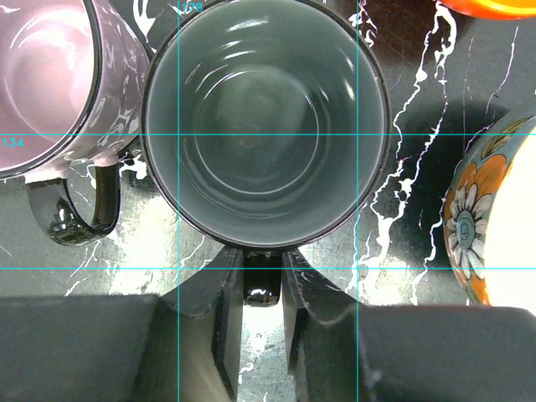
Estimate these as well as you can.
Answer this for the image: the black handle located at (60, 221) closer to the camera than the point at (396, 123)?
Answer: Yes.
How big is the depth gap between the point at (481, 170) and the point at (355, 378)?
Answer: 11.0 centimetres more distance.
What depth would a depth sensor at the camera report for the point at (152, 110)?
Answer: Roughly 11.4 centimetres from the viewpoint.
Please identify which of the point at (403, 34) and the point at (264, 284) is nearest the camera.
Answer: The point at (264, 284).
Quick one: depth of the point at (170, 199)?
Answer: Around 11.9 centimetres.
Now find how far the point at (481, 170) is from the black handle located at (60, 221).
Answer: Around 18.6 centimetres.
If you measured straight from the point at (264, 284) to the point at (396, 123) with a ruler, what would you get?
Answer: Looks like 13.9 centimetres.
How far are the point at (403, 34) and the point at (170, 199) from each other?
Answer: Just about 17.3 centimetres.
